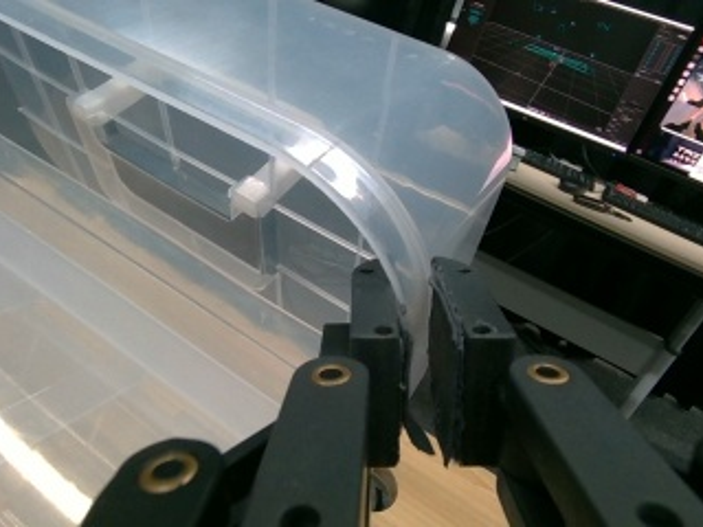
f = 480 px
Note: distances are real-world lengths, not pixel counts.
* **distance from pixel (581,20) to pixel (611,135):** 0.3 m
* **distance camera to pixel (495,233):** 1.8 m
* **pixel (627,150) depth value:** 1.3 m
